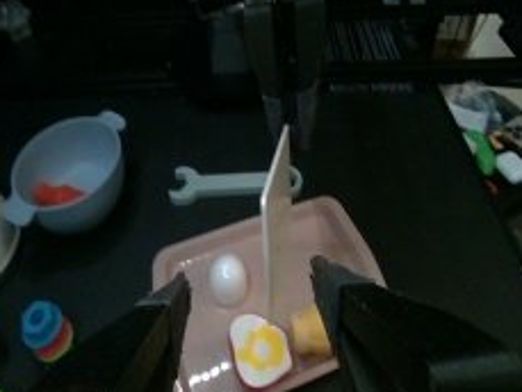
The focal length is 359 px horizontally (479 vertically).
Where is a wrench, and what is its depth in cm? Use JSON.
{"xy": [222, 183], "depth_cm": 45.2}
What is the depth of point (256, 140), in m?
0.50
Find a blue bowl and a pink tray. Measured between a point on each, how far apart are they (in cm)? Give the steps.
Blue bowl: pixel (60, 160), depth ≈ 44.2 cm
Pink tray: pixel (199, 370), depth ≈ 33.2 cm
Difference in the image plane ≈ 24.8 cm
Depth difference = 44.2 − 33.2 = 11.0 cm
Distance = √(difference in the image plane² + depth difference²) = √(24.8² + 11.0²) = 27.1 cm
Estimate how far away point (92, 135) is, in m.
0.45
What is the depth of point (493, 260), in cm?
39.5
